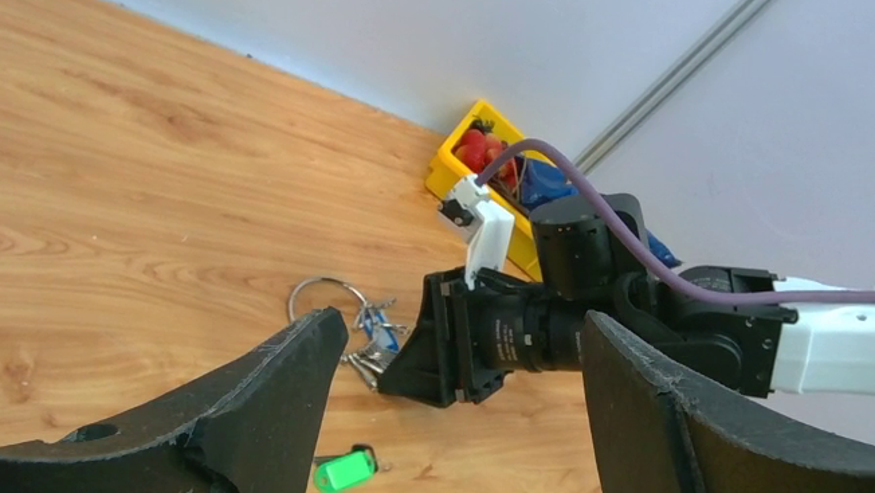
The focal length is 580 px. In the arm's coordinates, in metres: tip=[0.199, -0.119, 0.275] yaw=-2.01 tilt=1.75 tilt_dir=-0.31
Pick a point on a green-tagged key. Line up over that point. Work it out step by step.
Green-tagged key: at (345, 470)
Spot straight below the gripper: below the picture
Error right in the picture: about 0.098 m
Error up in the picture: about 0.120 m
Picture right, in the arm's axes = (cos(yaw), sin(yaw)) = (cos(-2.01), sin(-2.01)) = (-0.425, -0.905)
Picture up, in the arm's axes = (-sin(yaw), cos(yaw)) = (0.905, -0.425)
Move = error right * picture right + error up * picture up = 0.098 * (-0.425, -0.905) + 0.120 * (0.905, -0.425) = (0.067, -0.140) m
Goal = tip + move = (0.199, -0.119) + (0.067, -0.140) = (0.266, -0.259) m
Length of the move = sqrt(0.067^2 + (-0.140)^2) = 0.155 m
Lined up to begin with (within 0.02 m)? 0.155 >= 0.02, so no
